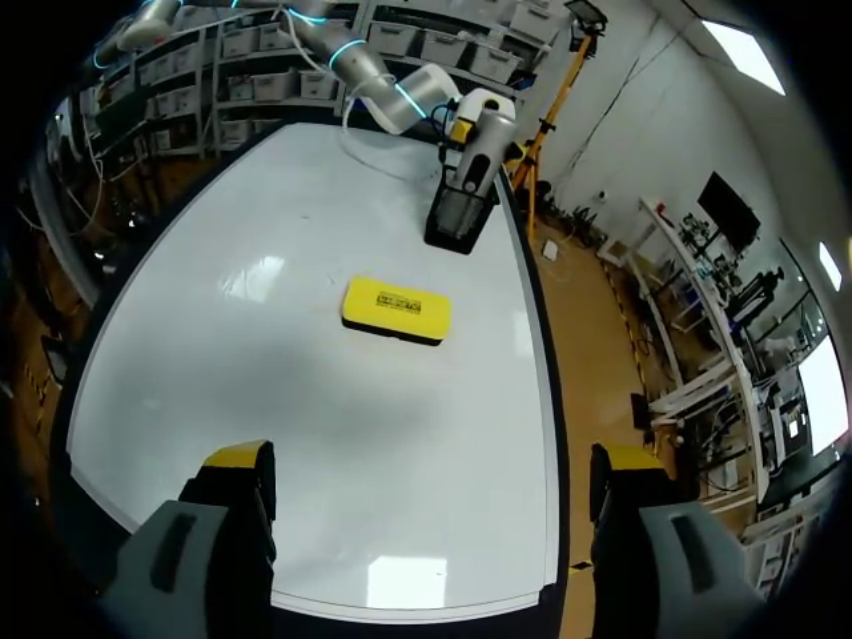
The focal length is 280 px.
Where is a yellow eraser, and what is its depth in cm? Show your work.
Pixel: (377, 306)
Opposite edges: (345, 300), (449, 323)
Size in the image = √((449 − 345)² + (323 − 300)²) = 107 px
Actual size ≈ 10.9 cm
Depth = focal length × actual size / size in the image = 280 × 10.9 / 107 = 28.5 cm
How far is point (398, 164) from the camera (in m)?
0.517
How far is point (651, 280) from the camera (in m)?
2.482
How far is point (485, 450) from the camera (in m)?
0.250
